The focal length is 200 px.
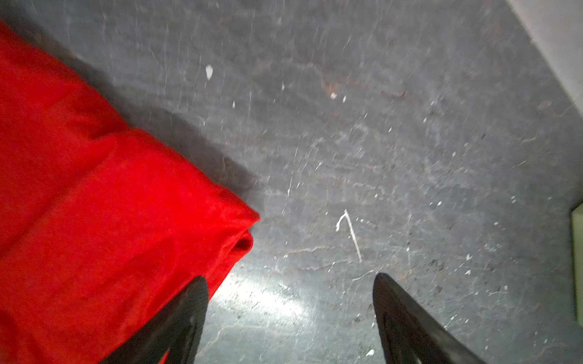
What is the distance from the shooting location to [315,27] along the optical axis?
217 millimetres

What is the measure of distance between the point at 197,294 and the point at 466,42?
1.352 ft

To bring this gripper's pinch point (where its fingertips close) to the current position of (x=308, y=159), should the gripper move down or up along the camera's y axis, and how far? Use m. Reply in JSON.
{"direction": "up", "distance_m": 0.067}

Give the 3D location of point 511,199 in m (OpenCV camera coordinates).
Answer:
(0.373, 0.040, 0.346)

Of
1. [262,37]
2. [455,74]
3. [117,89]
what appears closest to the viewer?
[117,89]

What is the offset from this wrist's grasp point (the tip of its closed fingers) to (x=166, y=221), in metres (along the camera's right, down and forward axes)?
(-0.102, -0.014, 0.074)

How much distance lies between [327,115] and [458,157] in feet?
0.720

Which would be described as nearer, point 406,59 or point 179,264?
point 179,264

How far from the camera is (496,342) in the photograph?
36.7cm

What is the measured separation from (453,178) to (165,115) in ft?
1.224

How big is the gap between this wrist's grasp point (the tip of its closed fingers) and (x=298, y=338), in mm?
199

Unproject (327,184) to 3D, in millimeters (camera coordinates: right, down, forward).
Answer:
(42, 11, 237)

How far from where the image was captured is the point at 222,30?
19.1 centimetres

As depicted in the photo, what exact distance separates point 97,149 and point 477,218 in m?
0.473

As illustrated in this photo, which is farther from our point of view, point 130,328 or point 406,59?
point 406,59

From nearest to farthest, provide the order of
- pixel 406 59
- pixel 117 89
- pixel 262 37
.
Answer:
pixel 117 89
pixel 262 37
pixel 406 59

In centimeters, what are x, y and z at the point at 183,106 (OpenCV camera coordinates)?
(-9.8, -5.8, 18.7)

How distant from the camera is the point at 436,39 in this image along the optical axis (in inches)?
10.57

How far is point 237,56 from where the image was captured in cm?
19.6

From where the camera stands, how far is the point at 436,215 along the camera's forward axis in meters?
0.295

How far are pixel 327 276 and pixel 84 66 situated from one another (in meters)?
0.299

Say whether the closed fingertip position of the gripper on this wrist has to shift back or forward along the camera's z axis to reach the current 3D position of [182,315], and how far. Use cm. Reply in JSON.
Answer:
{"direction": "back", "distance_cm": 1.9}

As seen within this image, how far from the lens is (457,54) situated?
0.282m

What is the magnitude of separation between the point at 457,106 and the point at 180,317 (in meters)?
0.377

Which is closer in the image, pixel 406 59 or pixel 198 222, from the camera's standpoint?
pixel 198 222

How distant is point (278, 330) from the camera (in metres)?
0.234

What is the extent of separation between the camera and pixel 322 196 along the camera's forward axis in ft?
0.776
